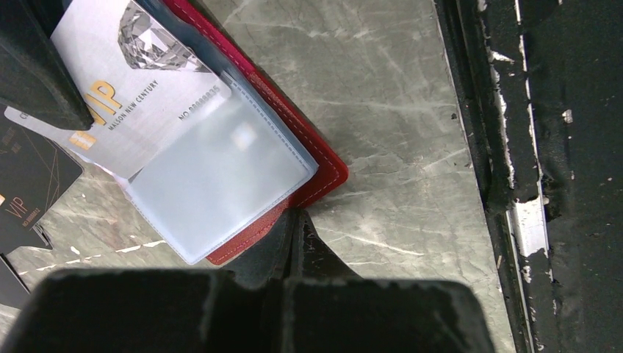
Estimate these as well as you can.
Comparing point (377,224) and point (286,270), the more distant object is point (377,224).
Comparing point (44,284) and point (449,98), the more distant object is point (449,98).
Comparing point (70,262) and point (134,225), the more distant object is point (70,262).
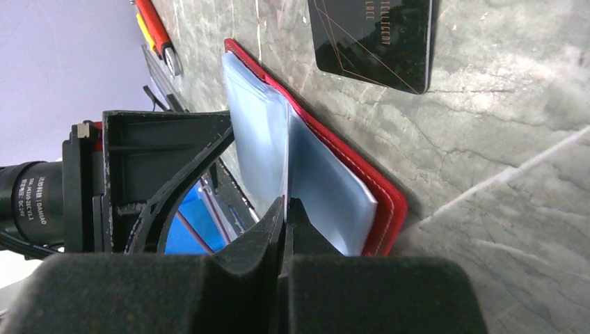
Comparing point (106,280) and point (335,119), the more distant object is point (335,119).
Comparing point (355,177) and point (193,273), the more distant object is point (355,177).
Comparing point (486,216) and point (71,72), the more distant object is point (71,72).
